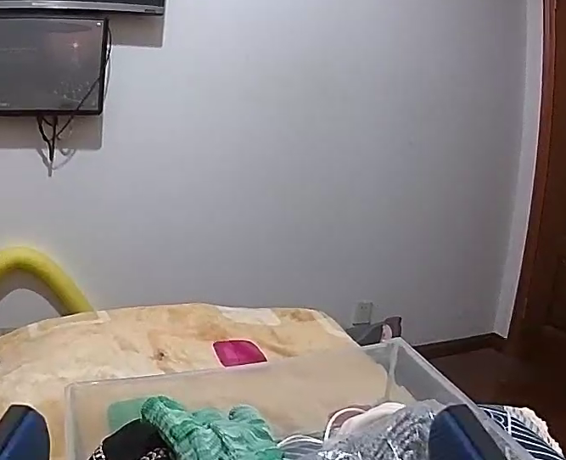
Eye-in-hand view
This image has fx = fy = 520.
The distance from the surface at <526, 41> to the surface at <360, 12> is 0.97 meters.
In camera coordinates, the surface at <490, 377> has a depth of 2.13 meters.
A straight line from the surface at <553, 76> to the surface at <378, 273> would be 1.23 meters long.
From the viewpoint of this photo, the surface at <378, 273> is 2.02 meters away.
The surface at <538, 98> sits 2.16 meters from the camera.
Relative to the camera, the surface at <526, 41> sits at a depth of 2.17 meters.
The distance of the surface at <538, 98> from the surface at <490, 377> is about 1.28 meters.
